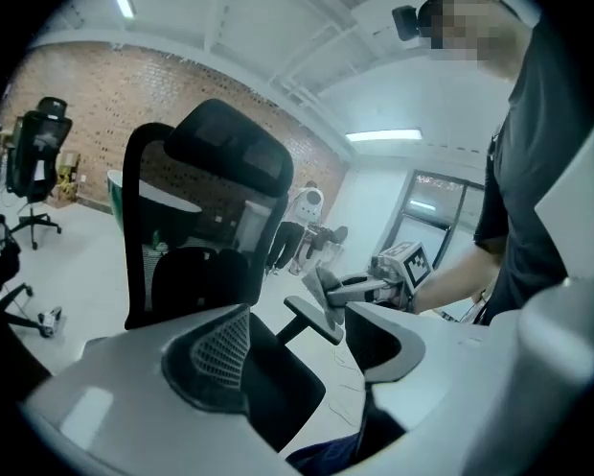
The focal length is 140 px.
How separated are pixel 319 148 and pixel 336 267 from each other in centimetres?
242.1

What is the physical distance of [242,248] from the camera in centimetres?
48.4

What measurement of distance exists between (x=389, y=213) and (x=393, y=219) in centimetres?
16.3

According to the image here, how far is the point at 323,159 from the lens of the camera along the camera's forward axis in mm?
2707

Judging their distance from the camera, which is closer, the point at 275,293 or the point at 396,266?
the point at 396,266

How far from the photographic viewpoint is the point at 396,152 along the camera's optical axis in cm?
213.6

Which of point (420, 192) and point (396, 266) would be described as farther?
point (420, 192)

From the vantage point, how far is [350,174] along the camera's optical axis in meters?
3.043

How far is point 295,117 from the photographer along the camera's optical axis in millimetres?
2075

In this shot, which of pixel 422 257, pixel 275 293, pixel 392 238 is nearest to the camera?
pixel 422 257

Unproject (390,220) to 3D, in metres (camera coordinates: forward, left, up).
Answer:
(2.254, -1.640, 0.309)

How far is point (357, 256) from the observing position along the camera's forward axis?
2.549m

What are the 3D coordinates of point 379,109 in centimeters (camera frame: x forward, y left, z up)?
(128.6, -103.6, 160.9)

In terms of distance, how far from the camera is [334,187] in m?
3.138

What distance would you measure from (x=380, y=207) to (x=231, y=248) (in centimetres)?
265.4

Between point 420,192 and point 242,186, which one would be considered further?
point 420,192

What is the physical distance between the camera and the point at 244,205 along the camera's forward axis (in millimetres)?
442

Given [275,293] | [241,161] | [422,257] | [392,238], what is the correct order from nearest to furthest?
1. [422,257]
2. [241,161]
3. [275,293]
4. [392,238]

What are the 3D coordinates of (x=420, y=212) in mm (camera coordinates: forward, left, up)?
(2055, -2169, 442)

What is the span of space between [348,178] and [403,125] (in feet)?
5.319

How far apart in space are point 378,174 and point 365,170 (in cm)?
35.3

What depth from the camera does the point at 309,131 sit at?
2.331 m

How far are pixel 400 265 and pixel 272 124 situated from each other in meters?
2.665
